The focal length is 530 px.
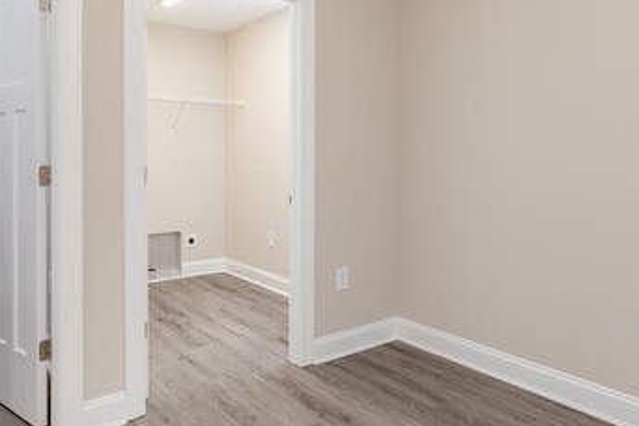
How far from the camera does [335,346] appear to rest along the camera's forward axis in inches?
132

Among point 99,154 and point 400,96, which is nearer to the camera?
point 99,154

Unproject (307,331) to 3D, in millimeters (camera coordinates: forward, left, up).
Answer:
(3242, 49, -686)

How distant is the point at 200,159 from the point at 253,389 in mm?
3177

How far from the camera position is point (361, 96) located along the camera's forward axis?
334 cm

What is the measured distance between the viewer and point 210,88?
5.61 meters

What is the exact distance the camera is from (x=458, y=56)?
3.07 meters

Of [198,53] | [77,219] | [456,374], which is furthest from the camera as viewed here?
[198,53]

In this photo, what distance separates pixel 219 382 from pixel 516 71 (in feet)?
7.65

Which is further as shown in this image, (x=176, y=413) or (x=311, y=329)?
(x=311, y=329)

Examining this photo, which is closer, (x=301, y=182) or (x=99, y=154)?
(x=99, y=154)

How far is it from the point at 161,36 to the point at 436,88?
319 centimetres

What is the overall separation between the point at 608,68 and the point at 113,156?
7.59 ft

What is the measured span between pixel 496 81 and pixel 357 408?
1.88m

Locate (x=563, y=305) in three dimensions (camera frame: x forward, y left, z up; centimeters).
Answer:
(260, -124, -46)

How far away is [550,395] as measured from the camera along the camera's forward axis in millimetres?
2676

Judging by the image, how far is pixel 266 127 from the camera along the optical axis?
5.05m

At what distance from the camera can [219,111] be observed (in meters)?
5.71

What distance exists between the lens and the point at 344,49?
3240 millimetres

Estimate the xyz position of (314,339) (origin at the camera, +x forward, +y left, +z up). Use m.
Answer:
(3.28, 0.01, -0.74)

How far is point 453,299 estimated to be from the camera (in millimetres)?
3241

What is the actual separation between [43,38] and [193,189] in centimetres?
321

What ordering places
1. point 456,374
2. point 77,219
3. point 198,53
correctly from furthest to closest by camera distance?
point 198,53
point 456,374
point 77,219
